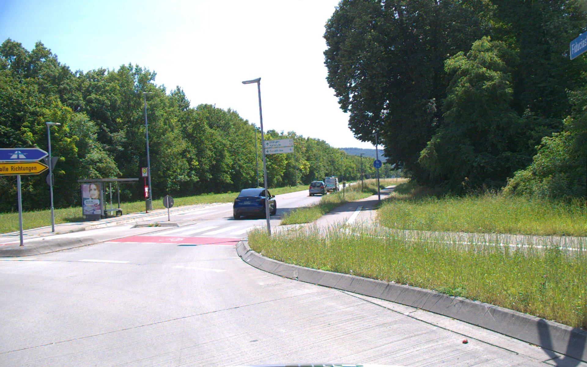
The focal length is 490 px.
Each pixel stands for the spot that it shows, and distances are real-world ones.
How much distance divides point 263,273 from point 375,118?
2935 centimetres

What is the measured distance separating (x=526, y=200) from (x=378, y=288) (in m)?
9.63

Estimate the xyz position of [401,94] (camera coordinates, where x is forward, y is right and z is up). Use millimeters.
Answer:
(40568, 8478, 6758)

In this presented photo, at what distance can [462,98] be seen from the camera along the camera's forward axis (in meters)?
27.3

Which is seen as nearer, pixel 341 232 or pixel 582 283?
pixel 582 283

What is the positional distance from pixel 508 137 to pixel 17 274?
960 inches

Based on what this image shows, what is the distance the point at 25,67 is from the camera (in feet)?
160

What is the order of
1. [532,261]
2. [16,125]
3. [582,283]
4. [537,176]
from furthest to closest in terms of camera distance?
[16,125] → [537,176] → [532,261] → [582,283]

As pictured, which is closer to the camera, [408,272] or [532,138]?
[408,272]

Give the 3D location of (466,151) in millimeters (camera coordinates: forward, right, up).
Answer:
(26551, 9051, 1480)

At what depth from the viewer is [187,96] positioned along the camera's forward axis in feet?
244

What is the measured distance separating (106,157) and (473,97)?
36.7 metres

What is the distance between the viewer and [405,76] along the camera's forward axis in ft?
123

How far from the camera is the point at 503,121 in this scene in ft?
90.3

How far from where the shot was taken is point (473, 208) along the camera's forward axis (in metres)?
15.7

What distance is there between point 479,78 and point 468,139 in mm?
3371

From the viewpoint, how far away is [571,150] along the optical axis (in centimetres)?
1855

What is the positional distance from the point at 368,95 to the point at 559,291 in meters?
29.8

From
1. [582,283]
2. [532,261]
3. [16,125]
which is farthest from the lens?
[16,125]

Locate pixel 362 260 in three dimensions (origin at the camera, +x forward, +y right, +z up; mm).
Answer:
(7530, 977, -1157)

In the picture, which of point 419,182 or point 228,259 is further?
point 419,182

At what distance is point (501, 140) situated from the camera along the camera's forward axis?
26779 millimetres

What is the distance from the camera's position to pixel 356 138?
3817cm
